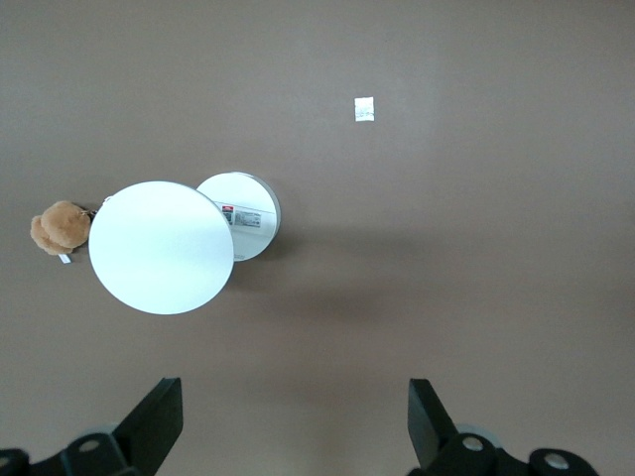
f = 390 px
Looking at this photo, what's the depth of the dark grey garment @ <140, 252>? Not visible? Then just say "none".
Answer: none
From the camera, how far is the surface at <28, 286>?
Answer: Roughly 0.57 meters
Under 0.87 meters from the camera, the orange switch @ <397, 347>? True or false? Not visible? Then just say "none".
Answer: none
